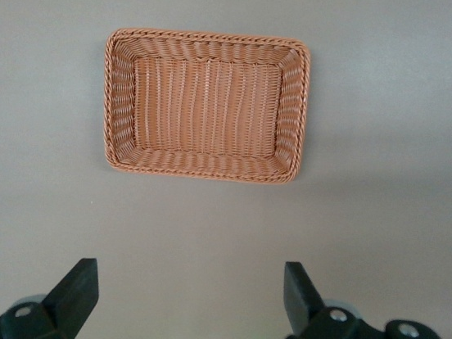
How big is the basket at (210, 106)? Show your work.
True size ≈ 34.5 cm
Opposite edges: (105, 99), (306, 112)
Size in pixels = √((306 − 105)² + (112 − 99)²) = 201 px
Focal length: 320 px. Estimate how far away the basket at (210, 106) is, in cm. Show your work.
Depth = focal length × true size / size in pixels = 320 × 34.5 / 201 = 54.9 cm
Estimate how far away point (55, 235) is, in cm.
65.8
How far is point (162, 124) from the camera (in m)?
0.606
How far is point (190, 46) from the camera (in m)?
0.547
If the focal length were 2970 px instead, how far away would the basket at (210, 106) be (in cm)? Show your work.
Depth = focal length × true size / size in pixels = 2970 × 34.5 / 201 = 509.8 cm
